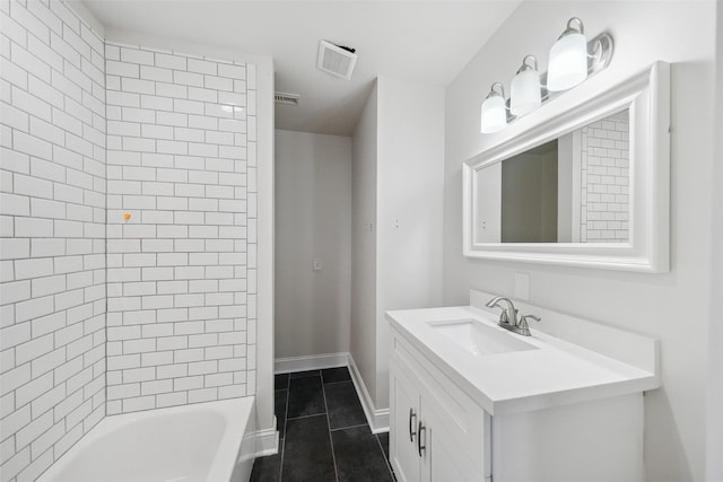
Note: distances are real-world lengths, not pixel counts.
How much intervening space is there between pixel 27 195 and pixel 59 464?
1159 millimetres

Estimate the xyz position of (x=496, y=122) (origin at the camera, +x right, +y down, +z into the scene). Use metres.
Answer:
(0.67, -0.59, 1.36)

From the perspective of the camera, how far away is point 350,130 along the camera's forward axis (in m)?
2.78

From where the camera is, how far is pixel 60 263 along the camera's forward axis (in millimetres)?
1241

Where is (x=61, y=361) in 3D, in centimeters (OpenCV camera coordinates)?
(-136, 55, 125)

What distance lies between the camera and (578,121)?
1028 mm

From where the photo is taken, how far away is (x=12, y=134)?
1.05 meters

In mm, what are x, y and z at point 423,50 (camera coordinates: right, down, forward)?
(369, -1144, 1647)

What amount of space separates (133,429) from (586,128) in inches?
100

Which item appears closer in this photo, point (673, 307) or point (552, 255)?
point (673, 307)

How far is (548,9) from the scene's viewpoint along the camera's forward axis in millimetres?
1185

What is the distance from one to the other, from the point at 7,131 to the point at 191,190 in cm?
68

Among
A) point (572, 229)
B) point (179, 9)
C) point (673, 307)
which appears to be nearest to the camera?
point (673, 307)

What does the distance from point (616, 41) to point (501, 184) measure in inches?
26.2

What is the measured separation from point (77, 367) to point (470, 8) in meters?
2.61

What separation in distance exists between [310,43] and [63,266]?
1697 millimetres

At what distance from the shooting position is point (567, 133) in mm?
1088

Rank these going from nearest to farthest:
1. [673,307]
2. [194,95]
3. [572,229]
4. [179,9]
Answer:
[673,307], [572,229], [179,9], [194,95]

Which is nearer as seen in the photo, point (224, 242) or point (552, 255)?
point (552, 255)

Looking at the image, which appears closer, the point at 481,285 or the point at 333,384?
the point at 481,285

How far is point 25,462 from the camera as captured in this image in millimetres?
1077

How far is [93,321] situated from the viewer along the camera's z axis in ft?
4.70

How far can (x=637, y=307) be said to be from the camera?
0.87 metres
